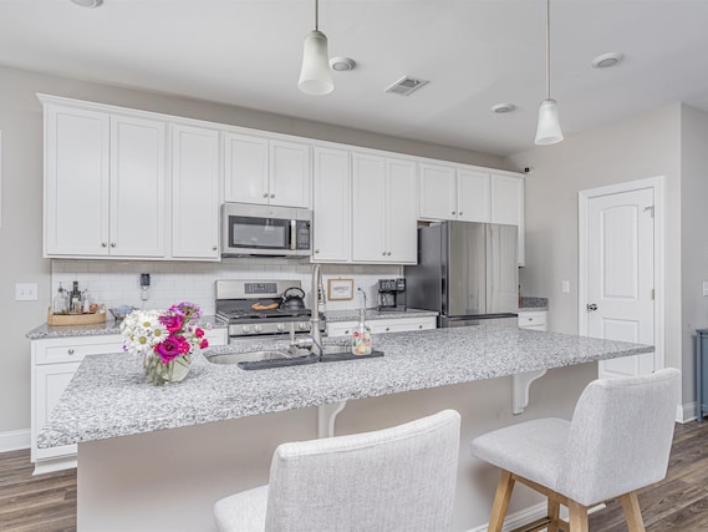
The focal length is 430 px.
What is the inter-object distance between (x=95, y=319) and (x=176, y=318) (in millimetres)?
2213

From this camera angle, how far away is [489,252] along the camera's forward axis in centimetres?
412

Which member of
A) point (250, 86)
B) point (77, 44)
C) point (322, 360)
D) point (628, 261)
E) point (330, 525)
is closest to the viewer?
point (330, 525)

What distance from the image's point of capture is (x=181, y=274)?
3.53 metres

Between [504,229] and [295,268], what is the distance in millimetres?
2089

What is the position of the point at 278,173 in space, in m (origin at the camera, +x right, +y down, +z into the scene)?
(-0.63, -0.77, 3.58)

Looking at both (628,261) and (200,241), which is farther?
(628,261)

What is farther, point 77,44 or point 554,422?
point 77,44

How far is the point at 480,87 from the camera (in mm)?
3337

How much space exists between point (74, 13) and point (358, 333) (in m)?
2.40

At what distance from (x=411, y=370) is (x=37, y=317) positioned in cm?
298

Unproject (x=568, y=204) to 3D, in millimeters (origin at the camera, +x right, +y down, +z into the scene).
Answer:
(2254, -641, 4498)

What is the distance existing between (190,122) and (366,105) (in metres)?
1.44

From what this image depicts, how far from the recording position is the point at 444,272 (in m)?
3.89

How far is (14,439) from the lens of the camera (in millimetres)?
3001

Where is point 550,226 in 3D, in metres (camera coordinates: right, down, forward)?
(2.16, -0.44, 4.69)

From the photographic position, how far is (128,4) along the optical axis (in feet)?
7.55

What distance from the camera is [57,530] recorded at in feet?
6.77

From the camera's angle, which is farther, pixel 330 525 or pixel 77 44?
pixel 77 44

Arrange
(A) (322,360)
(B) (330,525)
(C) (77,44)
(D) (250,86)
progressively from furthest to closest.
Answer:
(D) (250,86), (C) (77,44), (A) (322,360), (B) (330,525)

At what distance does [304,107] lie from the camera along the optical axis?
376cm

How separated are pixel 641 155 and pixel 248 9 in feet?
11.6

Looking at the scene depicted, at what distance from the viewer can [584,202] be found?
4.31 metres
